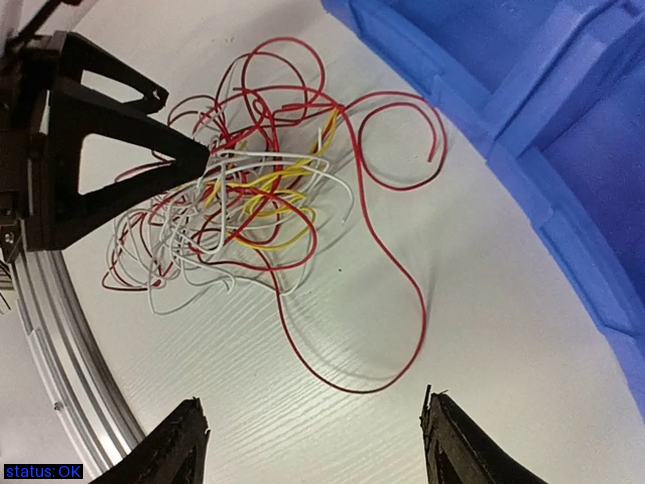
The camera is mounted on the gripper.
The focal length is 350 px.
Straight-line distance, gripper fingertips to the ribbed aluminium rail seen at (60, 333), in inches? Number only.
12

